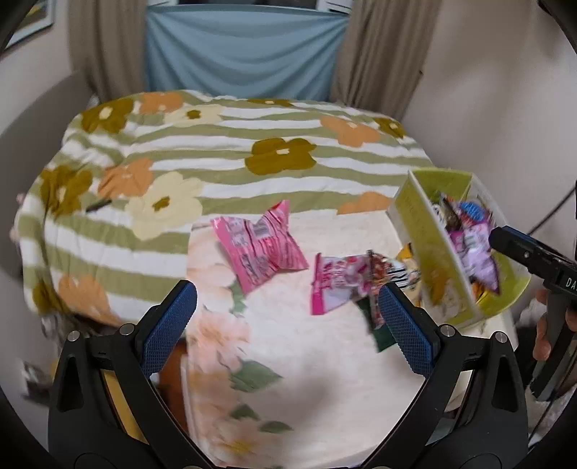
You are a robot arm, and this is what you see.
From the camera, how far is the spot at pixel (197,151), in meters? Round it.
Estimated at 0.76 m.
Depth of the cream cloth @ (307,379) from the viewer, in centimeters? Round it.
Looks like 25 cm.
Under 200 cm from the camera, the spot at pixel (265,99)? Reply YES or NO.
YES
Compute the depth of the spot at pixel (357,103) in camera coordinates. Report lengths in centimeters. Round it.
It's about 130 cm away.
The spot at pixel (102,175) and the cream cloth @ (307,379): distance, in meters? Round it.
0.89 m
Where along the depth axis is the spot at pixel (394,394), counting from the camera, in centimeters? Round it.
I'd say 23 cm.
